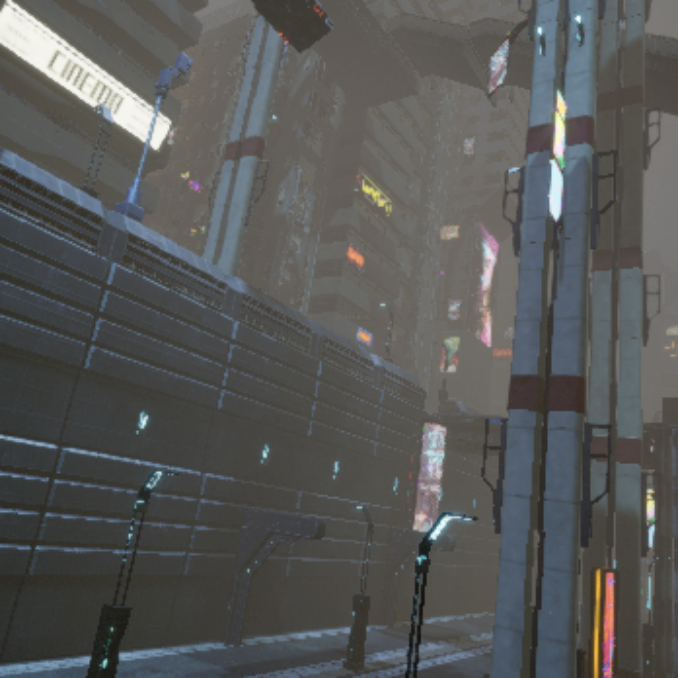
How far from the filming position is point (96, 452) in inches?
771

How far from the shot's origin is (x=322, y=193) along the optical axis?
170 ft

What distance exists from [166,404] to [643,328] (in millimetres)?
21130

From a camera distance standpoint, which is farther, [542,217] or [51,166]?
[51,166]

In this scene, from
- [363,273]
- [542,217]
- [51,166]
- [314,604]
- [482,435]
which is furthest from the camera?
[363,273]

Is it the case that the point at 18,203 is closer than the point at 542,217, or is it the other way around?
the point at 18,203

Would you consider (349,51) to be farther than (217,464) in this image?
Yes

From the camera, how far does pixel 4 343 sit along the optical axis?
56.2ft

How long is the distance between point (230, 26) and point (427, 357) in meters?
38.2

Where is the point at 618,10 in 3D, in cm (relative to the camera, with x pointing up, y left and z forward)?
(1788, -1515, 3357)

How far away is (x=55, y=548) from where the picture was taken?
1835 cm

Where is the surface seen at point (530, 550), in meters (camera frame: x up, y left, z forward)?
(-6.04, -5.50, 18.32)

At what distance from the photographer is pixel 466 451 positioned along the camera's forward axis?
40.1 meters

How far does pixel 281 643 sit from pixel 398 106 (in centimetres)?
4775

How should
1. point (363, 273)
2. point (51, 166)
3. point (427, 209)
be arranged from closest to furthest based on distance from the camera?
1. point (51, 166)
2. point (363, 273)
3. point (427, 209)

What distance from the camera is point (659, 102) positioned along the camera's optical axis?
1425 inches

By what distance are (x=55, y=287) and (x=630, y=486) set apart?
77.5 ft

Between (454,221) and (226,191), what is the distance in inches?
2022

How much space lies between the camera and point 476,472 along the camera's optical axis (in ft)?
147

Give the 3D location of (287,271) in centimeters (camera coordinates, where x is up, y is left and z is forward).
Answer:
(502, 383, 4549)

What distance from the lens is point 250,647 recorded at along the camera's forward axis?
23739 mm

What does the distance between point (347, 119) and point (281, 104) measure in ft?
25.6

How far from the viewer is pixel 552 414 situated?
18.7 m
